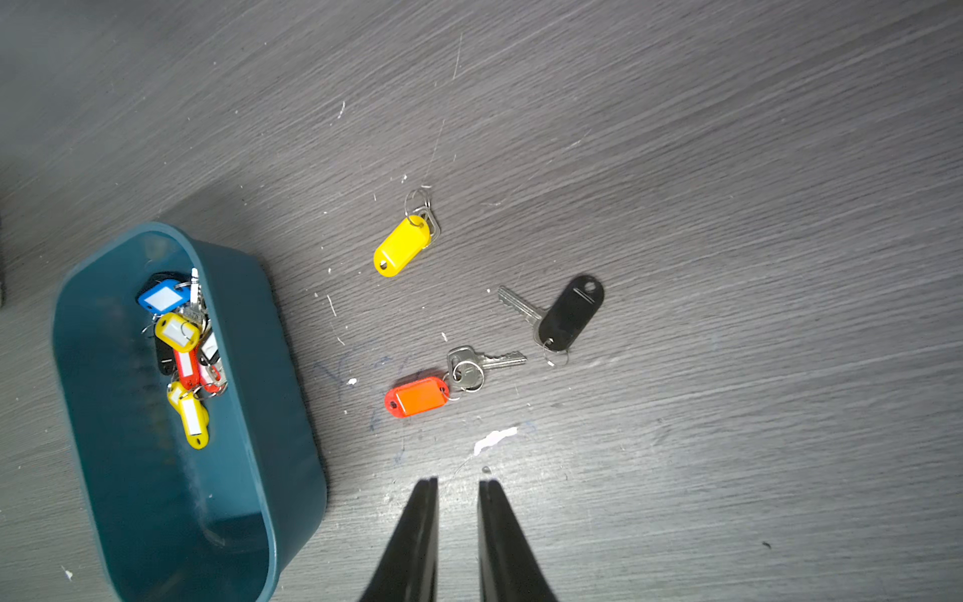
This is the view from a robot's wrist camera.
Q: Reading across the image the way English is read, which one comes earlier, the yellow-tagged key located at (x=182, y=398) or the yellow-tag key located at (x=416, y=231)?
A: The yellow-tagged key.
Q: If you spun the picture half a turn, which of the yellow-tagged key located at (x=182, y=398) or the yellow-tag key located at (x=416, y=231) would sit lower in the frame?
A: The yellow-tag key.
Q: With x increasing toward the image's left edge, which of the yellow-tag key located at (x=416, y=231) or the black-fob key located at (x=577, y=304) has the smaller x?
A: The black-fob key.
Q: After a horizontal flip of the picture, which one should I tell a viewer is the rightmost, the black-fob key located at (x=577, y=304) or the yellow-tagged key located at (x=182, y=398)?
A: The yellow-tagged key.
